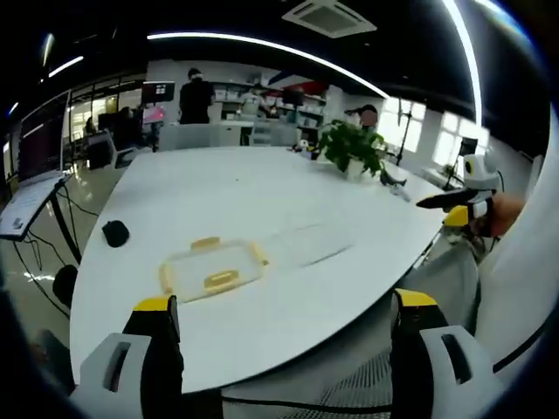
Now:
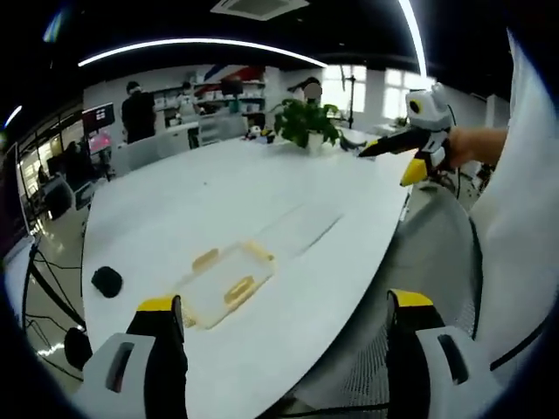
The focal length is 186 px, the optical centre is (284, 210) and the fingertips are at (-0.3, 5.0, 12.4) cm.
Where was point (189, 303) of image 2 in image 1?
[173, 275]
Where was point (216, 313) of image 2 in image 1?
[193, 292]
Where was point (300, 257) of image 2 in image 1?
[298, 270]
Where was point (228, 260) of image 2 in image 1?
[225, 252]
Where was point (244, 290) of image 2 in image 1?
[227, 281]
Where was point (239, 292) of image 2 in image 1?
[220, 281]
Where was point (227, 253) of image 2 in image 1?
[227, 246]
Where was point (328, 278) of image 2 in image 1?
[315, 298]
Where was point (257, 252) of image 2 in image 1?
[255, 254]
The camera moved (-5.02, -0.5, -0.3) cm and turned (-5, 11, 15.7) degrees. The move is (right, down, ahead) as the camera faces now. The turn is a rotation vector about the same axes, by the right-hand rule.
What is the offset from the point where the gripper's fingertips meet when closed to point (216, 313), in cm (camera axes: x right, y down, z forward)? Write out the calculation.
Match in image 1: (193, 292)
Lens distortion: large, but it mostly cancels out here
Without the rotation = (193, 292) rotated by (5, -11, -15.7) degrees = (176, 309)
Disparity in x = 176 - 216 = -40 px
Pixels from centre = 176 - 284 = -108 px
Depth = (focal length × move right - pixels from centre × move ahead) / disparity = (186 × (-5.02) - (-108) × (-0.3)) / (-40) = (-933.72 - 32.4) / (-40) = -966.12 / (-40) = 24.2 cm
Right of the camera ≈ -10.6 cm
Down from the camera ≈ 16.2 cm
Offset = (right, down, depth) - fingertips = (-10.6, 16.2, 24.2) - (-0.3, 5.0, 12.4) = (-10.3, 11.2, 11.8) cm
Between the fingers? no
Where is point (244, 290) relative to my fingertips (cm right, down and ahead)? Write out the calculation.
Match in image 1: (227, 281)
Lens distortion: small
Without the rotation = (227, 281) rotated by (5, -11, -15.7) degrees = (209, 285)
Disparity in x = 209 - 244 = -35 px
Pixels from centre = 209 - 284 = -75 px
Depth = (focal length × move right - pixels from centre × move ahead) / disparity = (186 × (-5.02) - (-75) × (-0.3)) / (-35) = (-933.72 - 22.5) / (-35) = -956.22 / (-35) = 27.3 cm
Right of the camera ≈ -6.3 cm
Down from the camera ≈ 12.8 cm
Offset = (right, down, depth) - fingertips = (-6.3, 12.8, 27.3) - (-0.3, 5.0, 12.4) = (-6.0, 7.8, 14.9) cm
Between the fingers? no
